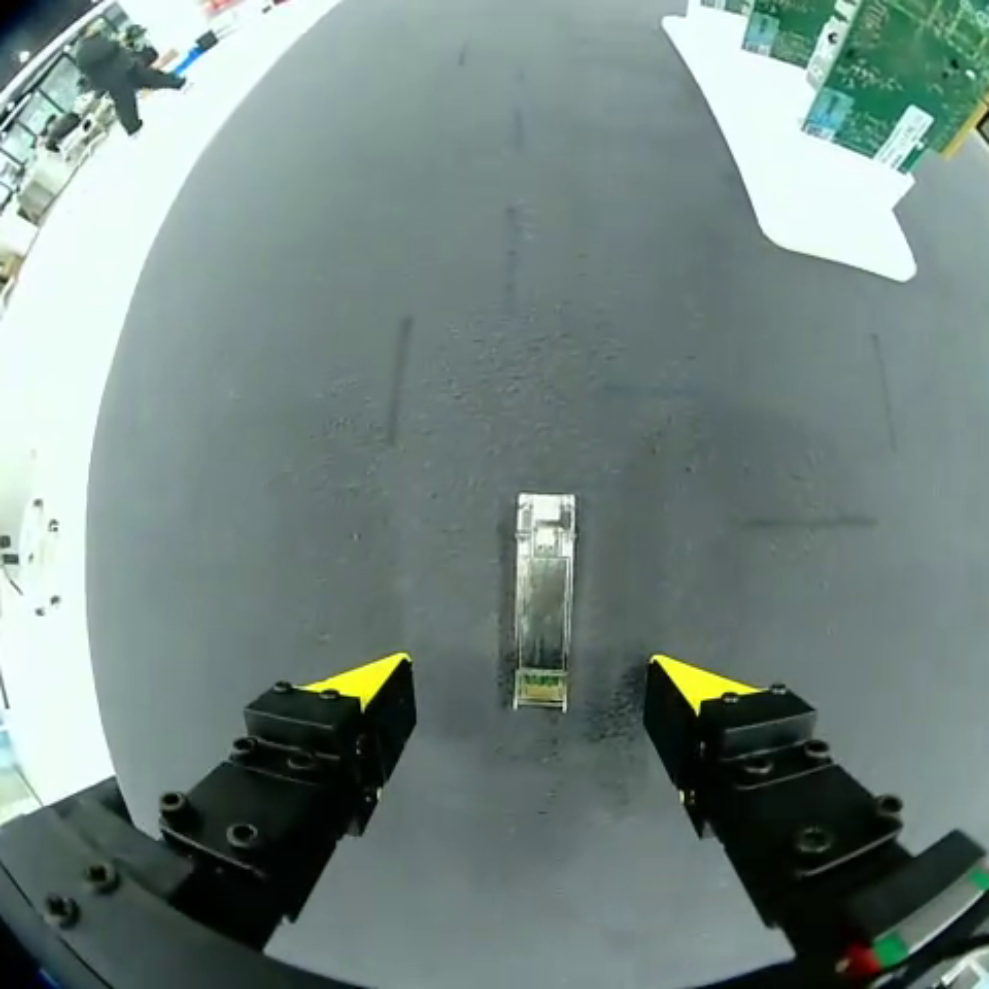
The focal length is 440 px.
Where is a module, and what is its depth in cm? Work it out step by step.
Location: (540, 598)
Edges: (513, 601), (572, 603)
Span in the image = √((572 − 513)² + (603 − 601)²) = 59 px
Physical span ≈ 1.6 cm
Distance from the camera = focal length × physical span ÷ span in the image = 440 × 1.6 ÷ 59 = 11.9 cm
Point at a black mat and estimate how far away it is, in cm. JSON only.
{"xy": [660, 371], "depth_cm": 11.8}
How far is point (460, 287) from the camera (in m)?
0.12
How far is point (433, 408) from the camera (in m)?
0.12
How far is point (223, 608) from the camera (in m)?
0.12
